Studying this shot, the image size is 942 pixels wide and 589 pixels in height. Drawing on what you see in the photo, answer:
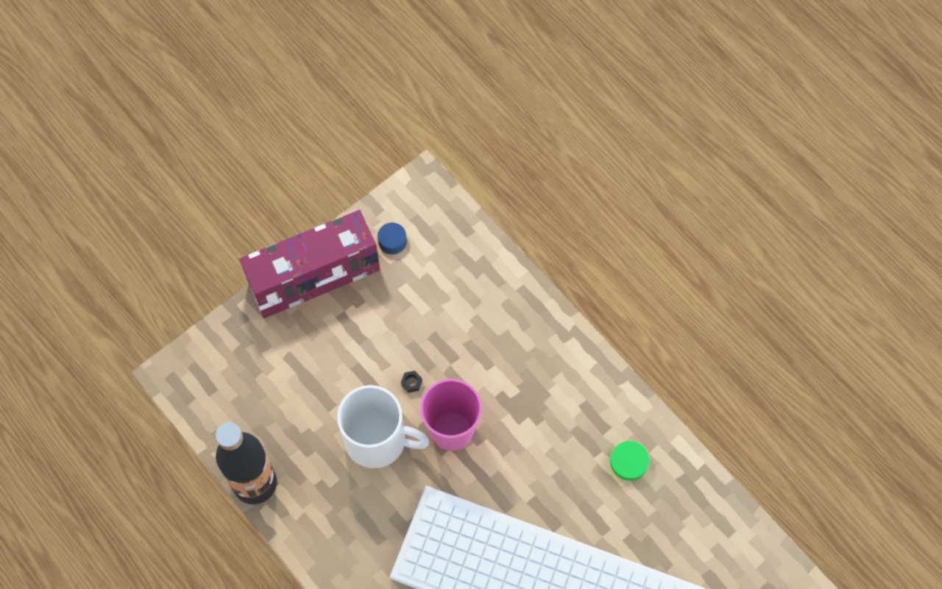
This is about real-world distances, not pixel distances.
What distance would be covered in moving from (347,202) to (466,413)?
3.176ft

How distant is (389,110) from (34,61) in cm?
72.1

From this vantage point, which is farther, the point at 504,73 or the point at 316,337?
the point at 504,73

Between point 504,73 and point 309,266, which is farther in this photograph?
point 504,73

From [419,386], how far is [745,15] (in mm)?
1364

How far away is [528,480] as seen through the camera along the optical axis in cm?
203.4

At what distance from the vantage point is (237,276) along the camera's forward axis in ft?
9.419

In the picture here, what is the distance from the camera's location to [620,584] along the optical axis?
196.6 centimetres

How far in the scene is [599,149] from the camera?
2.966m

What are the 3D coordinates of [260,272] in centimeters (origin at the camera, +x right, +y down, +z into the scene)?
(-28.3, -3.0, 204.4)

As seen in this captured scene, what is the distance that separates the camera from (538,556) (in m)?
1.980

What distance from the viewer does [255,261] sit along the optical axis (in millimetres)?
2050

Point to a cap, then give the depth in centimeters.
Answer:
(629, 460), 202.8 centimeters

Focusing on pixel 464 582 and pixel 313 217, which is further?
pixel 313 217

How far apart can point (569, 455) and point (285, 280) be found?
0.449 m

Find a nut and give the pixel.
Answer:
(408, 375)

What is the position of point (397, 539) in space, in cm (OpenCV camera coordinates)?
(-9.7, 32.2, 200.6)

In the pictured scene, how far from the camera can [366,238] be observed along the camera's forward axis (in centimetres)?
206.2

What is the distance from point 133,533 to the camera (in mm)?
2693
